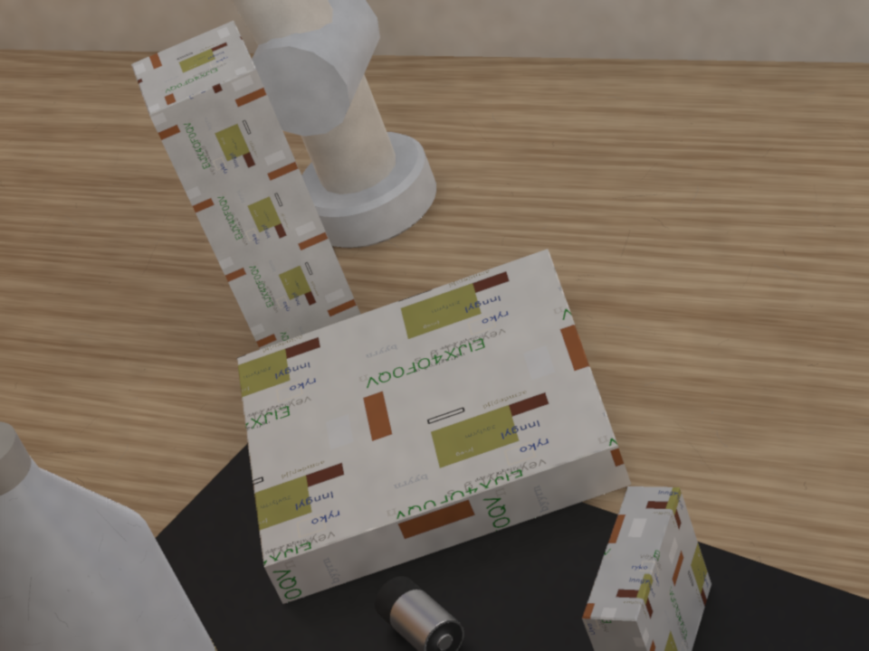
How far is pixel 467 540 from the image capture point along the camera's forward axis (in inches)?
47.28

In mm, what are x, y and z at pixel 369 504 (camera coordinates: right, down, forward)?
(-37, 102, 1201)

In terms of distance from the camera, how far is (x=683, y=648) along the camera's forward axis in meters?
1.077

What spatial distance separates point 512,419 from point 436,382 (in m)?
0.067

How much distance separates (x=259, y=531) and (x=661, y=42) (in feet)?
1.610

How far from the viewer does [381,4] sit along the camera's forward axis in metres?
1.613

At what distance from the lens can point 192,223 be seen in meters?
1.549

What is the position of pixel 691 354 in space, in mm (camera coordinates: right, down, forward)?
(154, 18, 1269)

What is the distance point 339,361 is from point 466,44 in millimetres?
384

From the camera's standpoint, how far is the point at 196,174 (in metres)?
1.296

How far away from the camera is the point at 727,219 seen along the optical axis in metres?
1.359

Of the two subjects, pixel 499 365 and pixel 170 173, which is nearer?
pixel 499 365

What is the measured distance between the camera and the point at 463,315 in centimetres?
130.8

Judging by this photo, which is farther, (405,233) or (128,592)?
(405,233)

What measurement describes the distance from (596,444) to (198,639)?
12.42 inches

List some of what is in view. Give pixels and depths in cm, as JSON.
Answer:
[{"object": "box", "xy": [423, 427], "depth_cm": 123.8}]

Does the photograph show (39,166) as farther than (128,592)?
Yes

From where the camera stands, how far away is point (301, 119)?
4.597 ft
